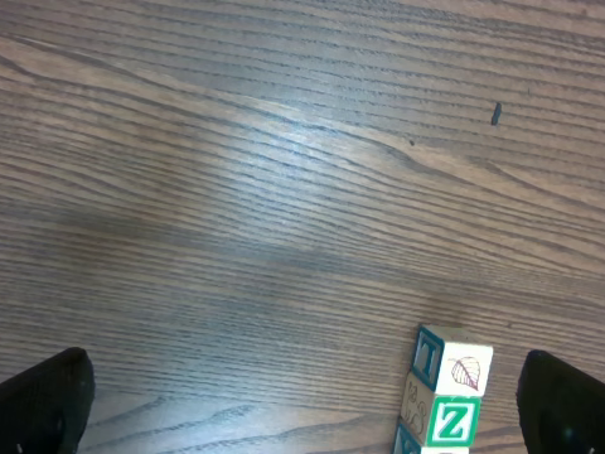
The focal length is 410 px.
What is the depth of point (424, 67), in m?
0.228
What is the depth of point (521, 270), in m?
0.258
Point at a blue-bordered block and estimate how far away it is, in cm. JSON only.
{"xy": [451, 360], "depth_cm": 22.0}
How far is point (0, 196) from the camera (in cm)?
19.0
